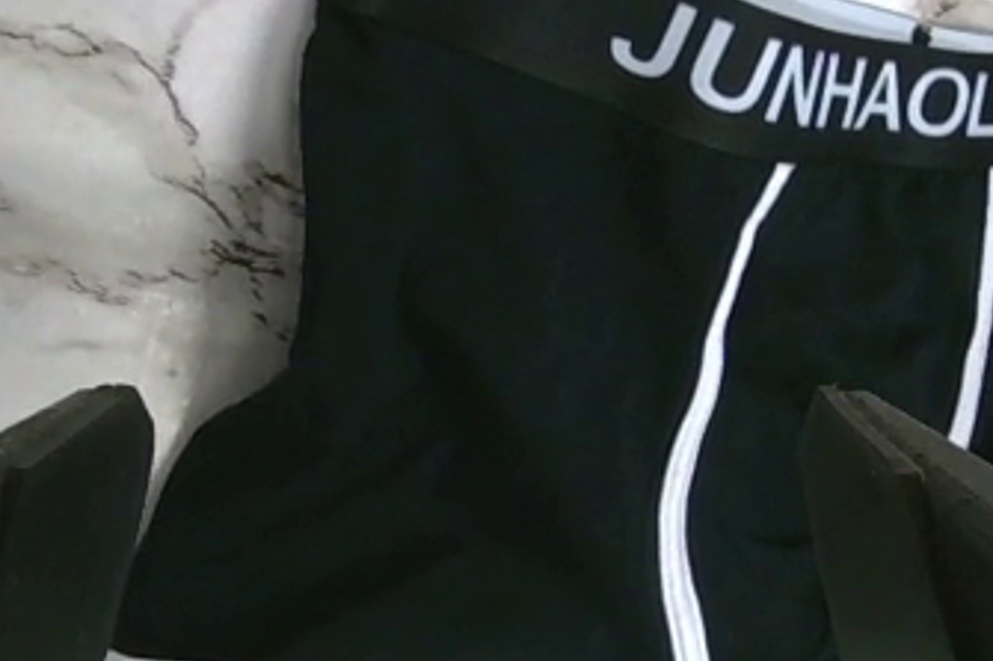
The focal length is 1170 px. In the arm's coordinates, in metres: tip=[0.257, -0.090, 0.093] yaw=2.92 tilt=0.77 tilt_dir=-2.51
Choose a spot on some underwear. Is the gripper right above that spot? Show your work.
Underwear: at (638, 194)
Where the gripper would land: (254, 254)
Gap right in the picture ≈ 0.079 m
Gap up in the picture ≈ 0.003 m
Picture right, in the arm's axes = (cos(yaw), sin(yaw)) = (cos(2.92), sin(2.92)) = (-0.976, 0.220)
Picture up, in the arm's axes = (-sin(yaw), cos(yaw)) = (-0.220, -0.976)
Move = gap right · picture right + gap up · picture up = 0.079 · (-0.976, 0.220) + 0.003 · (-0.220, -0.976) = (-0.078, 0.014) m
Target = tip + move = (0.257, -0.090) + (-0.078, 0.014) = (0.179, -0.076) m
Length of the move = √((-0.078)² + 0.014²) = 0.079 m
Lined up (within 0.02 m)? 0.079 ≥ 0.02, so no
